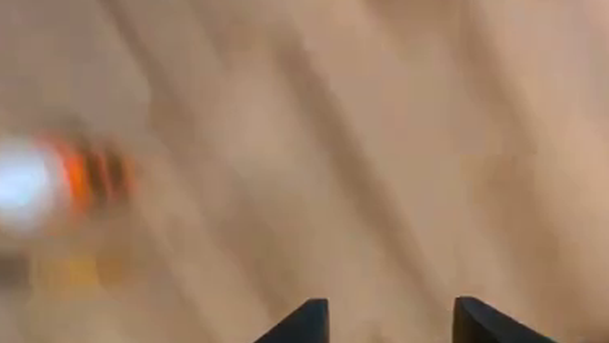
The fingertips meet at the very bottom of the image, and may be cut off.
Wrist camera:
1. For the next grasp on the white cap at [21, 181], shift left or shift right?
A: left B: right
A
2. How far away along the pointing direction is the white cap at [21, 181] from the gripper fingertips?
A: 200 mm B: 31 mm C: 57 mm D: 107 mm
D
